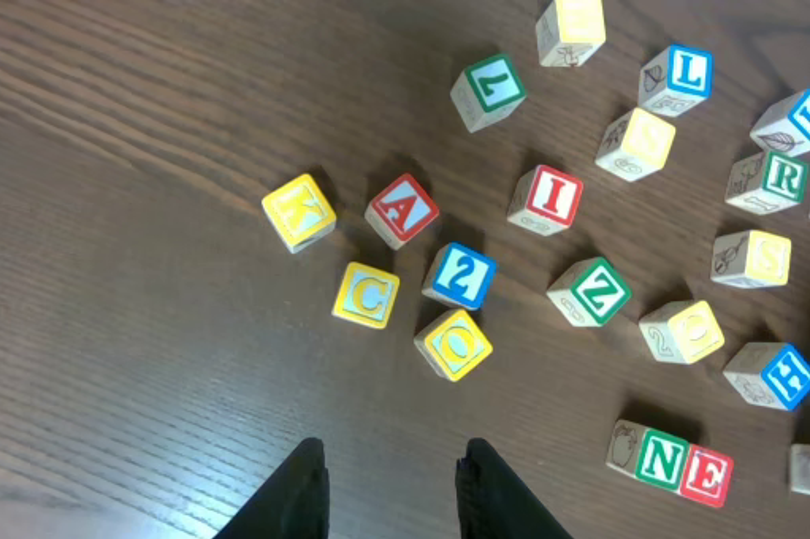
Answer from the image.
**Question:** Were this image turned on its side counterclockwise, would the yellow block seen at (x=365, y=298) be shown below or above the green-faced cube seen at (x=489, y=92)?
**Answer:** below

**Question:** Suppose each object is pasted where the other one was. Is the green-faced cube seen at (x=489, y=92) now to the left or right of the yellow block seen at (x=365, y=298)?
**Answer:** left

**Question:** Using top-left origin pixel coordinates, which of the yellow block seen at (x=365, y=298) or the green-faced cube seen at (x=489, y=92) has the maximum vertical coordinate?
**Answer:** the yellow block

